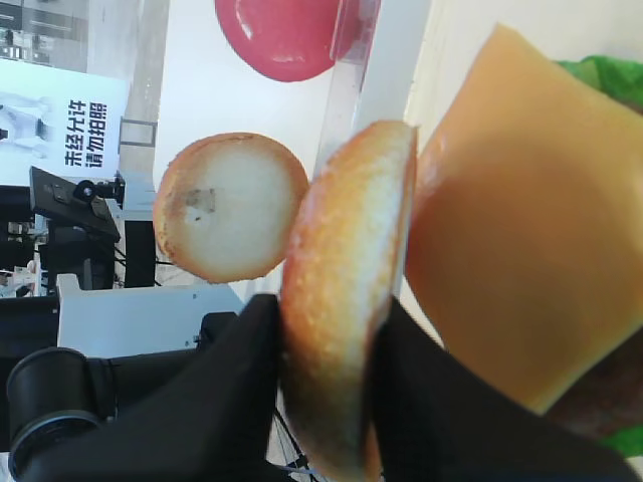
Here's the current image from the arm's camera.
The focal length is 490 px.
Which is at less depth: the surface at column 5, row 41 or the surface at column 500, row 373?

the surface at column 500, row 373

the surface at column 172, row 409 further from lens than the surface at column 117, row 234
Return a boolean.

false

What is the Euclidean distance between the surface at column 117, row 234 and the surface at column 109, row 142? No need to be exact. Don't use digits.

one hundred sixty-six centimetres

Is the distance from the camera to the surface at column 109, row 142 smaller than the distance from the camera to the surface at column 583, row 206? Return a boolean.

false

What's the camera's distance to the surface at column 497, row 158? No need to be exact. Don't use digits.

fourteen centimetres

